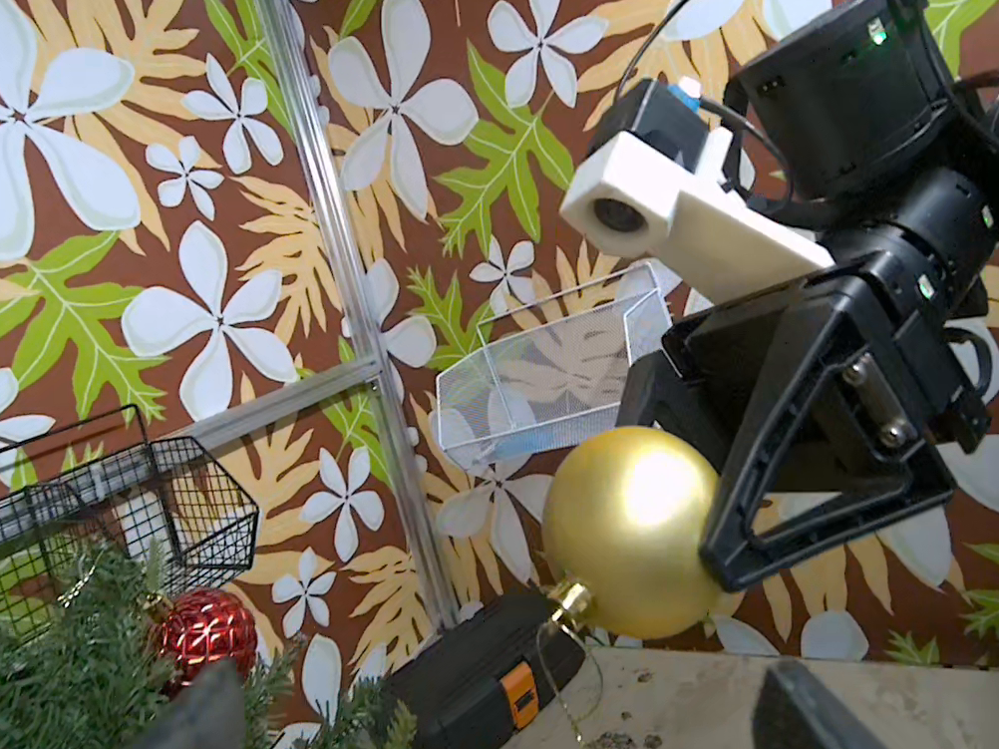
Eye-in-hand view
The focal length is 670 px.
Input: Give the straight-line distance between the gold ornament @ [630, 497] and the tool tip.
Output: That's about 0.093 m.
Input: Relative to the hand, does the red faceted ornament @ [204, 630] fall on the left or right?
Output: I'm going with left.
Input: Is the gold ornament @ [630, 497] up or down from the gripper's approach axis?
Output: Move down.
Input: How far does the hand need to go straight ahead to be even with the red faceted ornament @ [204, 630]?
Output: I'd say 0.161 m.
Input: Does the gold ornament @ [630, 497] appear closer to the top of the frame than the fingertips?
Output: Yes.
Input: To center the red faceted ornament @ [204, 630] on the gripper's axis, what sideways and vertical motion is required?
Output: Go 0.143 m left and 0.179 m down.
